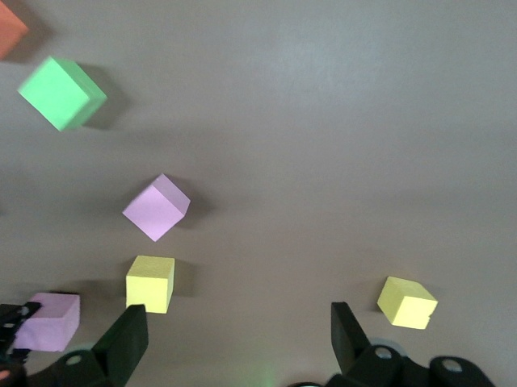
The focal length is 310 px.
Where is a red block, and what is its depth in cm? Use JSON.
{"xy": [13, 28], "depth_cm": 38.0}
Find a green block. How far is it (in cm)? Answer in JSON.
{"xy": [58, 89], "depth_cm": 36.9}
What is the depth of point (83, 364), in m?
0.100
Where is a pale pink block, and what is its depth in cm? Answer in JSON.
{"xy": [160, 205], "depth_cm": 42.3}
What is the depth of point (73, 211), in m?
0.481
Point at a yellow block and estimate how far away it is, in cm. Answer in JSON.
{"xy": [408, 305], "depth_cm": 51.1}
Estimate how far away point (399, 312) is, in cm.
51.4
